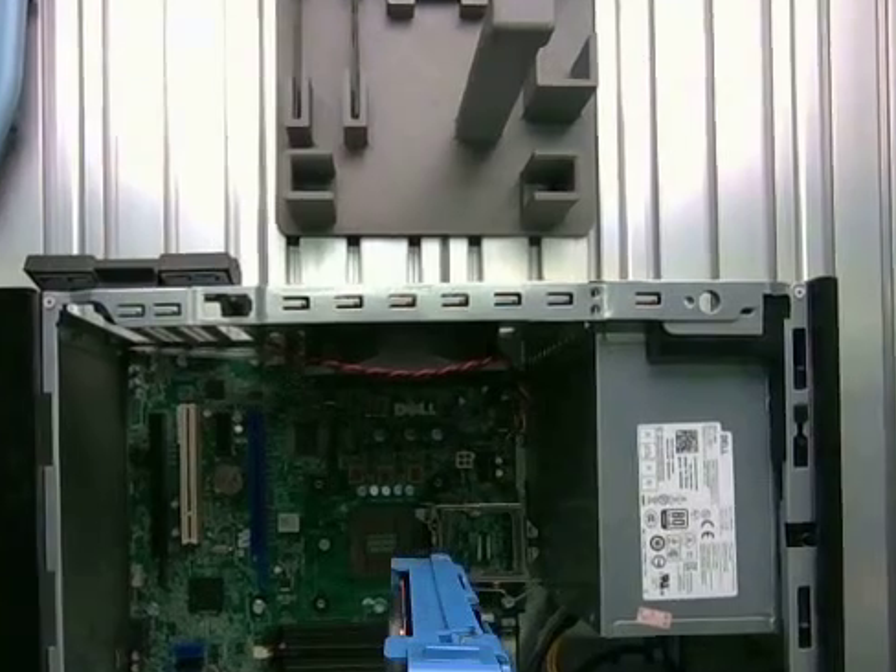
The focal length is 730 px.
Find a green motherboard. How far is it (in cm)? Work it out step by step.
Pixel: (283, 480)
Endpoints: (130, 543), (530, 538)
Apparent span = √((530 − 130)² + (543 − 538)²) = 400 px
Real span ≈ 24.7 cm
Depth = focal length × real span ÷ apparent span = 730 × 24.7 ÷ 400 = 45.1 cm
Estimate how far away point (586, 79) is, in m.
0.44
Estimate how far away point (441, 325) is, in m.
0.31
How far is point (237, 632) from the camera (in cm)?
45.4
